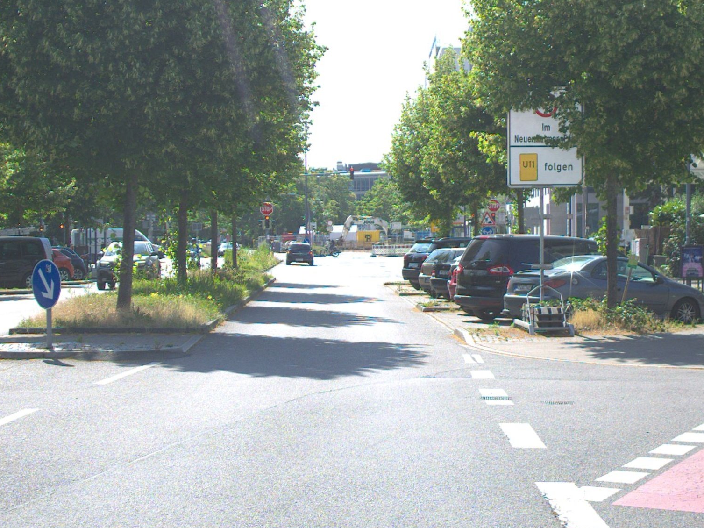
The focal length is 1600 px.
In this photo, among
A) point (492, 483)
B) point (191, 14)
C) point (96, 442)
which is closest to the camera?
point (492, 483)

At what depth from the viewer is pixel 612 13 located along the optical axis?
2442cm

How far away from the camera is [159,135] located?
25.1 metres

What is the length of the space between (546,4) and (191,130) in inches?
232

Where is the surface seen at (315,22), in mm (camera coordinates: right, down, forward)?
(-606, -3975, 26454)

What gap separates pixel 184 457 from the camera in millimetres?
10969

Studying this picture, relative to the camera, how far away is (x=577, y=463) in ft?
35.9

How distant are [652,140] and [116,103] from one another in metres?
8.55

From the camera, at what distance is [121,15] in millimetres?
24593

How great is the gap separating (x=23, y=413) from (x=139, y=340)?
9643 millimetres

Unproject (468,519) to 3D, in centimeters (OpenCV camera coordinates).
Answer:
(64, 139, 878)

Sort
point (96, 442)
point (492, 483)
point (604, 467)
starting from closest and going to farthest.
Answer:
1. point (492, 483)
2. point (604, 467)
3. point (96, 442)

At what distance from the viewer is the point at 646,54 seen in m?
25.0

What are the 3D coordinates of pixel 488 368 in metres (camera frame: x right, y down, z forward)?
(1.68, 1.28, 19.61)

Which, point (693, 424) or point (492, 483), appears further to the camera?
point (693, 424)

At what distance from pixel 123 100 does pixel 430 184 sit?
34408 mm

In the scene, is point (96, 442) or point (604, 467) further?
point (96, 442)

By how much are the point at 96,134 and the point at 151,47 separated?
6.04 feet

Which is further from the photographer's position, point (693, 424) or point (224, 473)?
point (693, 424)

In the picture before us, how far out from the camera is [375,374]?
717 inches

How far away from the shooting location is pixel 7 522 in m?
8.65

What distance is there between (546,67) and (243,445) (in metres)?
14.9

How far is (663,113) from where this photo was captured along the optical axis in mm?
25472
